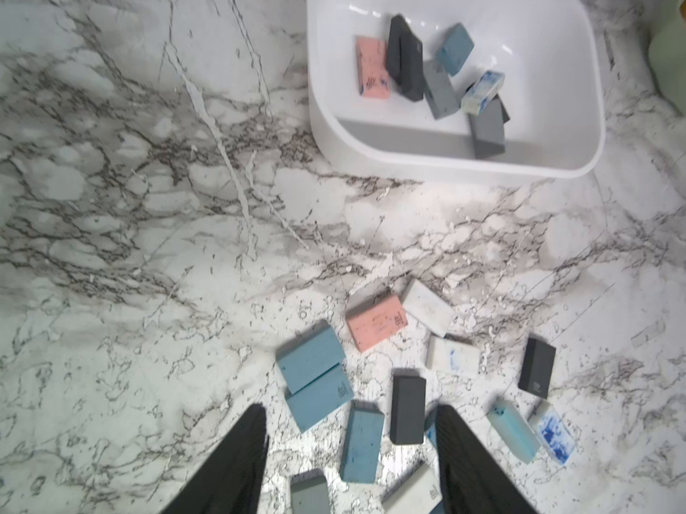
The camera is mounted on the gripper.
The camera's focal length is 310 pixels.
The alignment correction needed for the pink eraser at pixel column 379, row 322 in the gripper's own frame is 1.0 inches to the right and 2.6 inches down.
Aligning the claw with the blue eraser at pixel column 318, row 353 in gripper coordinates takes 0.7 inches to the left and 2.9 inches down.
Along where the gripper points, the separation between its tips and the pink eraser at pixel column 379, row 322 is 4.7 inches.
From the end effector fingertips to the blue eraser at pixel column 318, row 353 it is 4.9 inches.
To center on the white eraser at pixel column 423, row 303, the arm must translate right.
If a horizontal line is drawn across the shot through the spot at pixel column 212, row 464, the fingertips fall above it.
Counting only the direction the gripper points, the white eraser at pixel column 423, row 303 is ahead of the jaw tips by 5.3 inches.
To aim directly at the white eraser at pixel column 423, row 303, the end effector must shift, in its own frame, down.
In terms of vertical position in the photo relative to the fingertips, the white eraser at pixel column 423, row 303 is further up.
